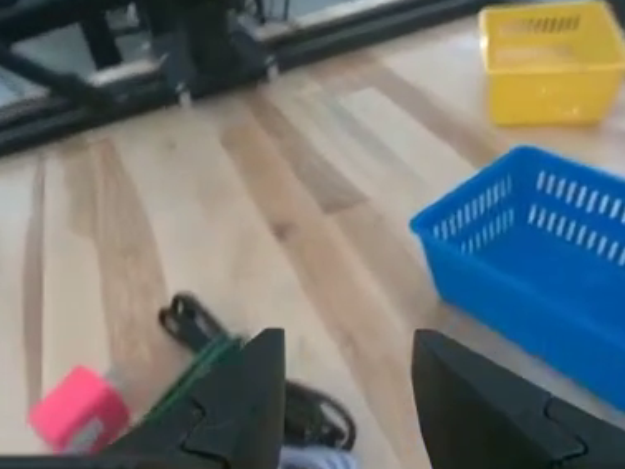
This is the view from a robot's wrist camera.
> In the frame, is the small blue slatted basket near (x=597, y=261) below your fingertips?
No.
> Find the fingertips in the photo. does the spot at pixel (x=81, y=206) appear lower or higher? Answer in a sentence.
In the photo, the spot at pixel (x=81, y=206) appears higher than the fingertips.
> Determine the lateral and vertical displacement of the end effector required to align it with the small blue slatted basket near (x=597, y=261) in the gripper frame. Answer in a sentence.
The alignment correction needed for the small blue slatted basket near (x=597, y=261) in the gripper's own frame is 17.8 cm to the right and 6.6 cm down.
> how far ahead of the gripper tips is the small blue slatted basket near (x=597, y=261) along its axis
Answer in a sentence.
The small blue slatted basket near (x=597, y=261) is 22.0 cm ahead.
